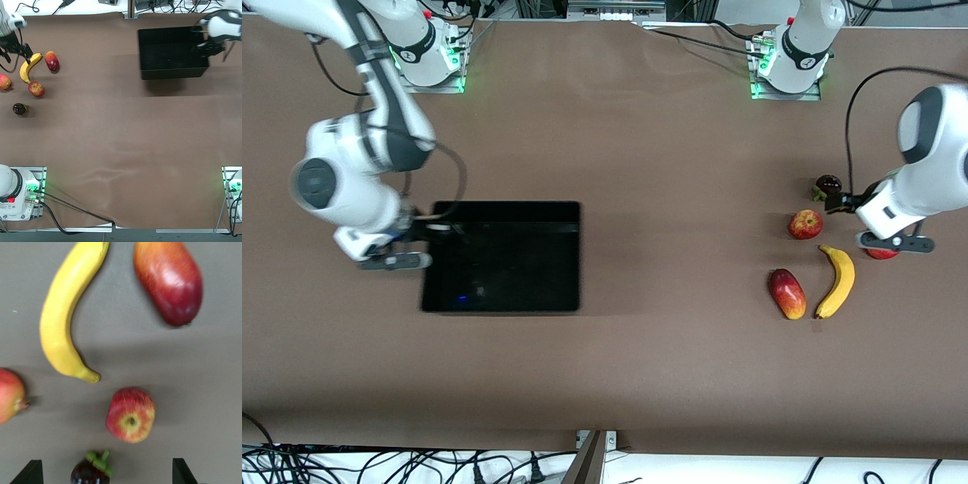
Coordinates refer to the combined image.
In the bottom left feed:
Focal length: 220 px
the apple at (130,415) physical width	6.1 centimetres
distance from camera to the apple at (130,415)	28.4 centimetres
